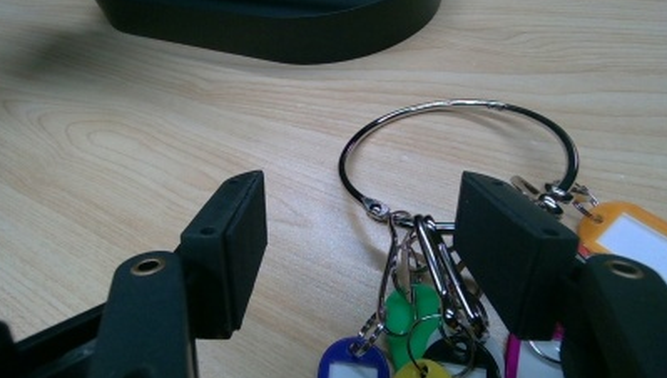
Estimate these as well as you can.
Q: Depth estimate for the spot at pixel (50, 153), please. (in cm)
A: The depth is 20.4 cm.
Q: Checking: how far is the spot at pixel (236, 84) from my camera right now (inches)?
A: Its depth is about 8.6 in.
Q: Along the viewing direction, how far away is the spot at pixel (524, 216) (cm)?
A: 7.2 cm or so.
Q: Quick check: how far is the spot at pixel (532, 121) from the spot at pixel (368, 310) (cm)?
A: Roughly 11.4 cm in a straight line.
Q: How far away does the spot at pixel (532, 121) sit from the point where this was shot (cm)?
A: About 16.5 cm from the camera.
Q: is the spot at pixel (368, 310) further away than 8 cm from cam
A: Yep.
